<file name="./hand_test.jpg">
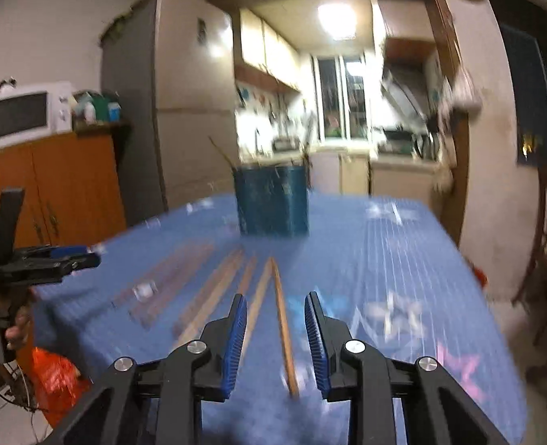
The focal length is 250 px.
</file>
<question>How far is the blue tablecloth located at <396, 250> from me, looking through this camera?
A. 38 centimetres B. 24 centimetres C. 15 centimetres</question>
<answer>A</answer>
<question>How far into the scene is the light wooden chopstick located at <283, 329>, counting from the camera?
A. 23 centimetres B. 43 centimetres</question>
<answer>A</answer>
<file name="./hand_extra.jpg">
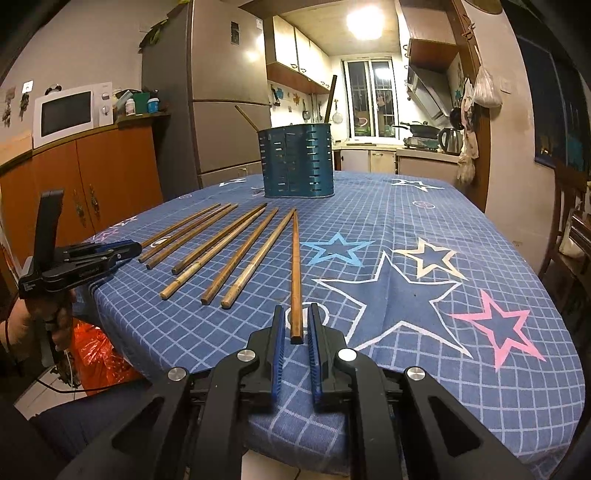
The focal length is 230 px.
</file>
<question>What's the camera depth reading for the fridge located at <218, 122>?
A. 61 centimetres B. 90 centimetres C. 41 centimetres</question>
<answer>B</answer>
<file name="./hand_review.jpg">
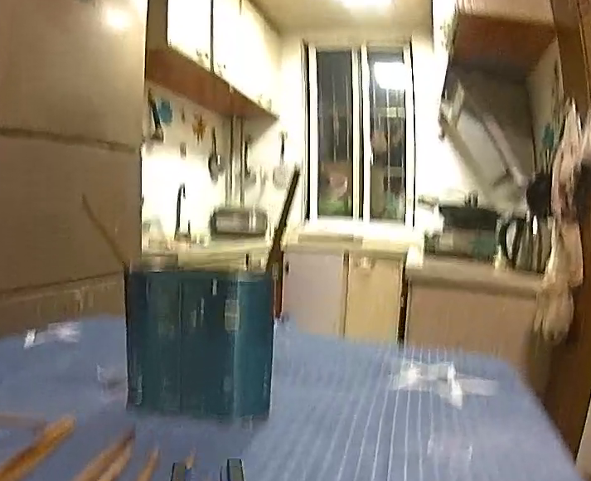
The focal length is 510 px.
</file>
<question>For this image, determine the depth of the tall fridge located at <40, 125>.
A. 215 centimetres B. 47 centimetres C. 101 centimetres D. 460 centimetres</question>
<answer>C</answer>
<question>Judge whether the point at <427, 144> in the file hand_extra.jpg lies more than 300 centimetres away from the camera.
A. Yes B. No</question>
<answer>B</answer>
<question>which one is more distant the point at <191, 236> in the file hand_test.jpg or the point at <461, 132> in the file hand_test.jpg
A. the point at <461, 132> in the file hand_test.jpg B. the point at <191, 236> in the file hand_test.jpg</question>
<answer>A</answer>
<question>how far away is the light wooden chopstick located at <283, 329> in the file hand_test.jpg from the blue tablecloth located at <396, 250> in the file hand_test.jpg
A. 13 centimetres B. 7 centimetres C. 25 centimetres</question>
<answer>C</answer>
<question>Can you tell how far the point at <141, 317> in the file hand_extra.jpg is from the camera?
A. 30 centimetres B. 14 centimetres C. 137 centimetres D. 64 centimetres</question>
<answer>B</answer>
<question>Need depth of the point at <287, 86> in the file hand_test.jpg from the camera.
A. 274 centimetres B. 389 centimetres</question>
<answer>A</answer>
